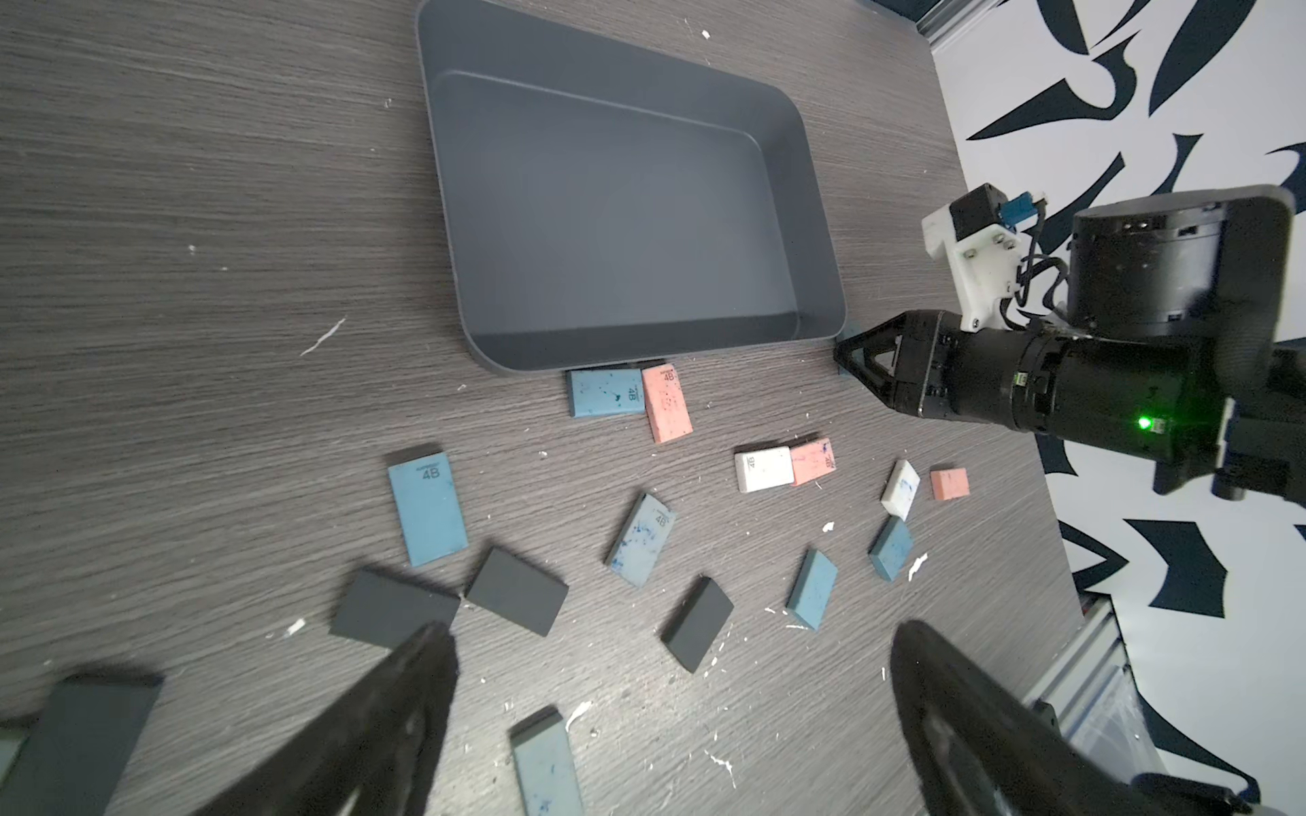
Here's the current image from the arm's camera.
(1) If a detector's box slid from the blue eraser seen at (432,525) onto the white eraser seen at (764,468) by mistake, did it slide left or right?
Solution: right
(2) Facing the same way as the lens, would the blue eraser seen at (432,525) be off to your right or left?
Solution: left
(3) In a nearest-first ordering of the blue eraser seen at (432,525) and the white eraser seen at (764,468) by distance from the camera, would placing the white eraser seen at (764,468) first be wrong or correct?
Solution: wrong
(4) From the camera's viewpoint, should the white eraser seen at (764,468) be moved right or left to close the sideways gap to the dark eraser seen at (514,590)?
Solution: left
